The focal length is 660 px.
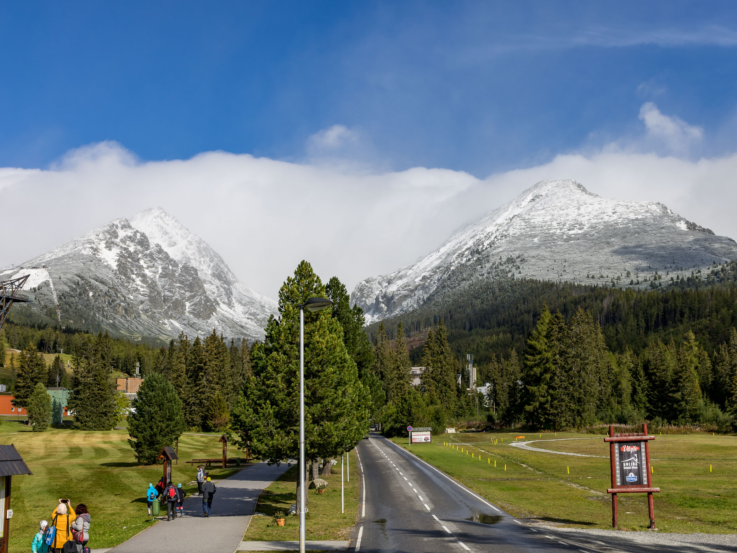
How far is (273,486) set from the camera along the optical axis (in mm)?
49190

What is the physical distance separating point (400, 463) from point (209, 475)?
66.3ft

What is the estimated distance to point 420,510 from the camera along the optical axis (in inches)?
1468

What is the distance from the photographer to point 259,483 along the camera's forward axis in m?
51.5

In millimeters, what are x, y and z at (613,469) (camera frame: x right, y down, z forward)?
(12693, 9982, 33175)

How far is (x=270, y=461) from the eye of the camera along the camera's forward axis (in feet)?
119

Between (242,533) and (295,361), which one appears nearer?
(242,533)

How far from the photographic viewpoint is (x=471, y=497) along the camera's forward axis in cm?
4351

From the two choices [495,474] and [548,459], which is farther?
[548,459]

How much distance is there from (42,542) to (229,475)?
131ft

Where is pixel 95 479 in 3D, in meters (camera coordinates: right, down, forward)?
(-22.21, 16.56, 54.17)

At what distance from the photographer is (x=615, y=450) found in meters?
33.9

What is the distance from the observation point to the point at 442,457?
2921 inches

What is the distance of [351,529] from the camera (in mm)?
30532

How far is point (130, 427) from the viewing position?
62770 millimetres

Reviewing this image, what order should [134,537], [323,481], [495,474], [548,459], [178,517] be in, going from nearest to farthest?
[134,537] < [178,517] < [323,481] < [495,474] < [548,459]

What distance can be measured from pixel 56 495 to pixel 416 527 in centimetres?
2903

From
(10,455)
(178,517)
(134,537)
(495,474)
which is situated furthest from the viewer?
(495,474)

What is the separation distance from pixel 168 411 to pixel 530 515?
37651 millimetres

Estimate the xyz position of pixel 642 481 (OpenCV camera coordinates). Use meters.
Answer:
(14.01, 10.50, 32.76)

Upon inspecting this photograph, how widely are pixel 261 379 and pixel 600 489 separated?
27836 mm

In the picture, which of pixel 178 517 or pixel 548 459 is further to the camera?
pixel 548 459

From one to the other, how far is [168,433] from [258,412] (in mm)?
30952
